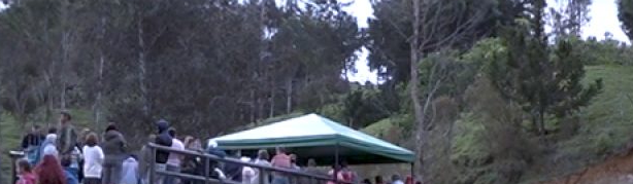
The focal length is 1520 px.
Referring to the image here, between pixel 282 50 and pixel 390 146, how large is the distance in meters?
39.8

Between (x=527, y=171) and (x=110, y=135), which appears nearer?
(x=110, y=135)

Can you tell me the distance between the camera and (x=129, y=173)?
2138 cm

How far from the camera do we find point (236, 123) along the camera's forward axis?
4822cm

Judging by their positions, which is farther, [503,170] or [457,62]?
[457,62]

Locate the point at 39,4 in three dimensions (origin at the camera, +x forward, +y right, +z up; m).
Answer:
(52.66, -9.69, 3.07)

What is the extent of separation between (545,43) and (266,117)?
1643cm

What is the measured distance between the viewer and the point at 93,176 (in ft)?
71.8

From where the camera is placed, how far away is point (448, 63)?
5521cm

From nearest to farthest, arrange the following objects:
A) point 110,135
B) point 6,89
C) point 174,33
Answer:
1. point 110,135
2. point 174,33
3. point 6,89

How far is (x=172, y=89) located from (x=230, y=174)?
21.5 m

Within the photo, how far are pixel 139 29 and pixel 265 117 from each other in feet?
55.0

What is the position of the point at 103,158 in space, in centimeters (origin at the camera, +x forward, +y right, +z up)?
(2186, -308, -97)

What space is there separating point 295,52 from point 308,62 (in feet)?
7.09

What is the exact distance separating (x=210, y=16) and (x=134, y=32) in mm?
2500

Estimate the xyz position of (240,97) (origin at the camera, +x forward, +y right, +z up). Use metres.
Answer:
(48.04, -2.40, -0.16)

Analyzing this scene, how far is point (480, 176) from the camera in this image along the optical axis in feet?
160

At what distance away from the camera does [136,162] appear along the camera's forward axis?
21416 millimetres

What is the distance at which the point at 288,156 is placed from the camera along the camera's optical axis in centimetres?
2594

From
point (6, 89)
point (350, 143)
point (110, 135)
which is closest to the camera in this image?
point (110, 135)

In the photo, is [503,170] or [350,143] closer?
[350,143]

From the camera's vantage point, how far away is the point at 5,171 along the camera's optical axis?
55.0 meters

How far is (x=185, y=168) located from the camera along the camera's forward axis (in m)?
21.6
